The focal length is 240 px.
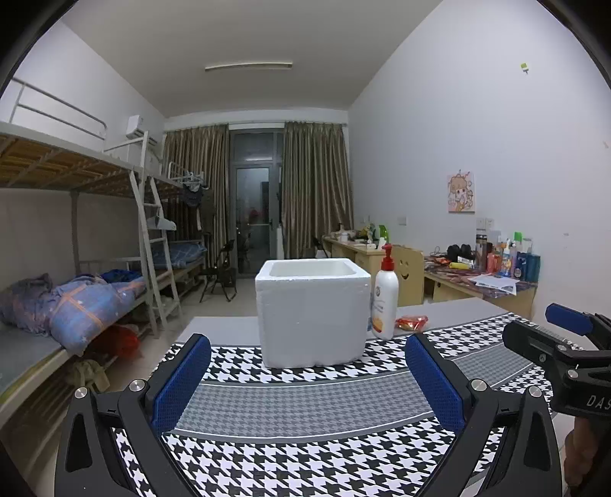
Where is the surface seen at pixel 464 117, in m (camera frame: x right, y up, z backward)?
(1.172, 1.106, -1.192)

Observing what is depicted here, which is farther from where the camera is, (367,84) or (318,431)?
(367,84)

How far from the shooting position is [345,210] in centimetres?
390.7

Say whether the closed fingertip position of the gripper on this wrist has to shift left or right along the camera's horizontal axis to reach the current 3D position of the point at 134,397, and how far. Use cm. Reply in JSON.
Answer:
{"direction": "left", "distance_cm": 5.9}

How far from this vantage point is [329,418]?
25.9 cm

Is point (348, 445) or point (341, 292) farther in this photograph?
point (341, 292)

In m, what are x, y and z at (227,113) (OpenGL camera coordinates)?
(-1.403, 2.703, -3.355)

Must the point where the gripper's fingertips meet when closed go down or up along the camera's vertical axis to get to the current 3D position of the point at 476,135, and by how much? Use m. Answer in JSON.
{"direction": "up", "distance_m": 0.949}

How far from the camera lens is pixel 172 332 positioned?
74.85 inches

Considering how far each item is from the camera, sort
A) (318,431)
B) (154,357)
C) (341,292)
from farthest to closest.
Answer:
(154,357) > (341,292) > (318,431)

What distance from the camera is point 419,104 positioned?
1.681 meters

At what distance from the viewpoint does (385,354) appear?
408 millimetres

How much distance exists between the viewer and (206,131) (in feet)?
10.909

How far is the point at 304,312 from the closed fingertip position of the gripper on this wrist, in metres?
0.226

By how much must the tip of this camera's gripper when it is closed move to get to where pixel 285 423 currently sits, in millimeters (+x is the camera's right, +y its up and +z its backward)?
(-28, -163, -119)

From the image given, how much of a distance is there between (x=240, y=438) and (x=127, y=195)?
3.181 meters

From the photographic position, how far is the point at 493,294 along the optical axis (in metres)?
0.699

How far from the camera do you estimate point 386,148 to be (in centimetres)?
249.7

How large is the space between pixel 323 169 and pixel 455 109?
2.692 meters

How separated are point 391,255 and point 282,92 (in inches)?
127.46

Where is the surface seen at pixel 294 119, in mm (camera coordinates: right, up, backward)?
(-225, 2563, -3552)

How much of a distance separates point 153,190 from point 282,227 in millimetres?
2311

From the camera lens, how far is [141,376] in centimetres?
120.0

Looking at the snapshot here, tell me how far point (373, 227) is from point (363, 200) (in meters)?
0.614

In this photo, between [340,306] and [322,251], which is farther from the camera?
[322,251]

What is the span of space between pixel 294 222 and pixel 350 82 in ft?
8.107

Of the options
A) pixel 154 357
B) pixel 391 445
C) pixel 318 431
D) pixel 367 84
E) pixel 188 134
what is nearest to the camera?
pixel 391 445
